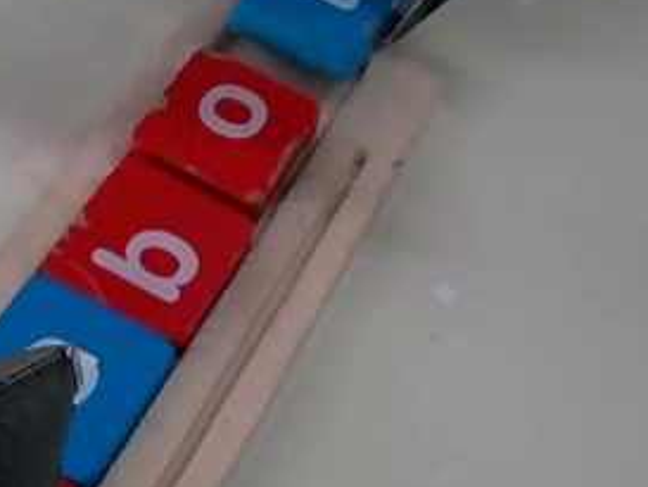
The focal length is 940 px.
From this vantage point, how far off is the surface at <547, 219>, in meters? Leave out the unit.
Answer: 0.214
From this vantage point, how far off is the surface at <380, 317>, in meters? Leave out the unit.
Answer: 0.193
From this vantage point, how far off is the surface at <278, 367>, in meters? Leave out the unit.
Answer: 0.183
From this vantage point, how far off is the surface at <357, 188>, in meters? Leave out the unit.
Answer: 0.208
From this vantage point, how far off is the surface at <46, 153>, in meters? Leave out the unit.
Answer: 0.200
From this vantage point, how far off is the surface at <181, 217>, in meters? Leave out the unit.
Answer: 0.190
